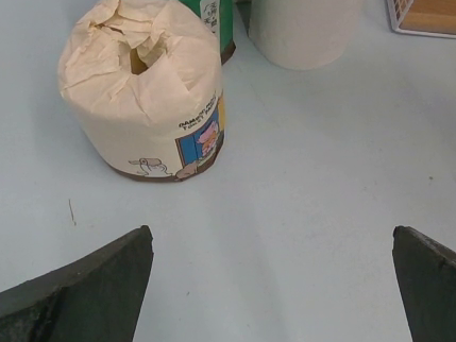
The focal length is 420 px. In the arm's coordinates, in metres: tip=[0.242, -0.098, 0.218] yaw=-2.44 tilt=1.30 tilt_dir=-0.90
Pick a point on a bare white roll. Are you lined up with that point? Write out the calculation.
Bare white roll: pixel (306, 5)
Spot straight below the gripper: (245, 309)
Offset right in the image ≈ 0.045 m
Offset up in the image ≈ 0.247 m
Image right, in the arm's axes = (cos(yaw), sin(yaw)) = (cos(-2.44), sin(-2.44)) = (-0.764, -0.645)
Image up, in the arm's axes = (-sin(yaw), cos(yaw)) = (0.645, -0.764)
Move = offset right × image right + offset up × image up = 0.045 × (-0.764, -0.645) + 0.247 × (0.645, -0.764) = (0.125, -0.218) m
New position = tip + move = (0.242, -0.098) + (0.125, -0.218) = (0.367, -0.316) m
Length of the move = √(0.125² + (-0.218)²) = 0.251 m
Lined up (within 0.02 m)? 0.251 ≥ 0.02, so no
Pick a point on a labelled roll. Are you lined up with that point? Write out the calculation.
Labelled roll: pixel (140, 75)
Spot straight below the gripper: (245, 309)
Offset right in the image ≈ -0.078 m
Offset up in the image ≈ 0.135 m
Image right, in the arm's axes = (cos(yaw), sin(yaw)) = (cos(-2.44), sin(-2.44)) = (-0.764, -0.645)
Image up, in the arm's axes = (-sin(yaw), cos(yaw)) = (0.645, -0.764)
Move = offset right × image right + offset up × image up = -0.078 × (-0.764, -0.645) + 0.135 × (0.645, -0.764) = (0.147, -0.053) m
New position = tip + move = (0.242, -0.098) + (0.147, -0.053) = (0.389, -0.151) m
Length of the move = √(0.147² + (-0.053)²) = 0.156 m
Lined up (within 0.02 m)? 0.156 ≥ 0.02, so no
